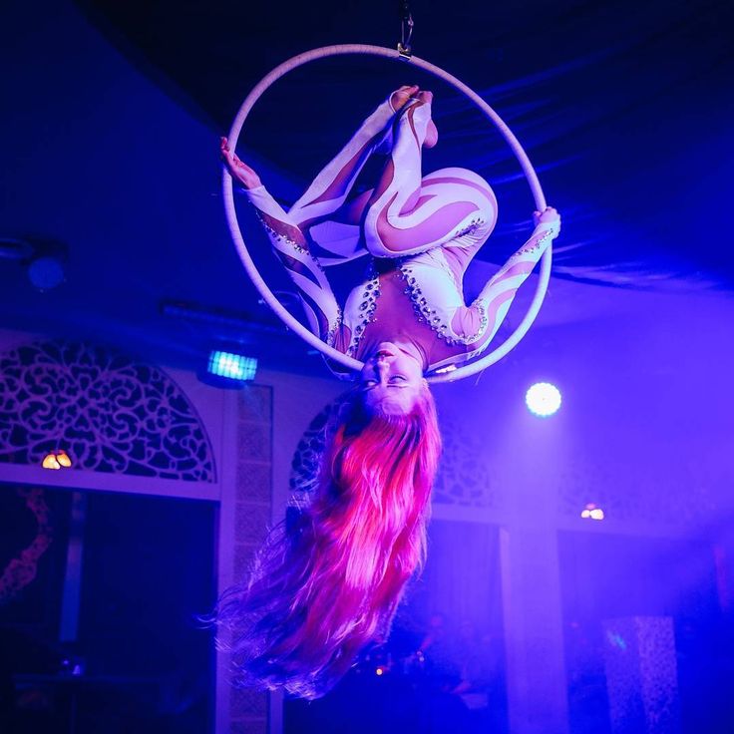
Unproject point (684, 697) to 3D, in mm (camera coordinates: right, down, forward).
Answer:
(2603, 2710, 7242)

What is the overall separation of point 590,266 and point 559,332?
97.6 inches

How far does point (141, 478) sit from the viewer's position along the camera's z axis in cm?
525

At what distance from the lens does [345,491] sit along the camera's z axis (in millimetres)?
2084

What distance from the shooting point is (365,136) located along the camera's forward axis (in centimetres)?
222

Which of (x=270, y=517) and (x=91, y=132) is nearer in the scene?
(x=91, y=132)

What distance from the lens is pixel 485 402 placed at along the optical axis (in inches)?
270

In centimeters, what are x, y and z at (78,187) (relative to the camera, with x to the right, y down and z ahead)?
(-128, -79, 392)

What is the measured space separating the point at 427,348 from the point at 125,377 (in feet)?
11.8

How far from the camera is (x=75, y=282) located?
16.0 feet

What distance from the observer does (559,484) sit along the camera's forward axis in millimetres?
7039

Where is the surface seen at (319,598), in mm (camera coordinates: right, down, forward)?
(-111, 541, 2062)

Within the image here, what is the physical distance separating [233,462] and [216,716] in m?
1.51

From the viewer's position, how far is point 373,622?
2.16m

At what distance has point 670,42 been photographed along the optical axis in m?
2.57

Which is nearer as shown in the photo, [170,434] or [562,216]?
[562,216]

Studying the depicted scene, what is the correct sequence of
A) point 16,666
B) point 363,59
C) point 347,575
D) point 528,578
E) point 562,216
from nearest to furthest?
point 347,575 → point 363,59 → point 562,216 → point 16,666 → point 528,578

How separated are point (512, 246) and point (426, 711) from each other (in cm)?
361

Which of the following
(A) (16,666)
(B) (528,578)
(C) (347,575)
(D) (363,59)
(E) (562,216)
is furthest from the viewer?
(B) (528,578)

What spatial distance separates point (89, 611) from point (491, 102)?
238 inches

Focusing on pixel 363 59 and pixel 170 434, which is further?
pixel 170 434

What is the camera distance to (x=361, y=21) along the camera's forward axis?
246cm

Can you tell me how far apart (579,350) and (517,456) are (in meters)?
1.11
